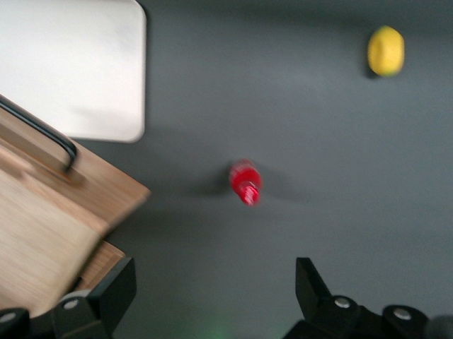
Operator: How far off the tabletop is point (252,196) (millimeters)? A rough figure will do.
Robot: roughly 191 mm
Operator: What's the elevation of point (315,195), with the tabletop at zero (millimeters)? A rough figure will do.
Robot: roughly 0 mm
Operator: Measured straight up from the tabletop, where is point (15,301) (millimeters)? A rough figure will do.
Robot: roughly 258 mm
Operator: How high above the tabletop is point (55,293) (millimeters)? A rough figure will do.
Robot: roughly 270 mm
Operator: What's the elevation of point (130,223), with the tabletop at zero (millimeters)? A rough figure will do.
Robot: roughly 0 mm
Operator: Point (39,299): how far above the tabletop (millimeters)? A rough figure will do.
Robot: roughly 266 mm
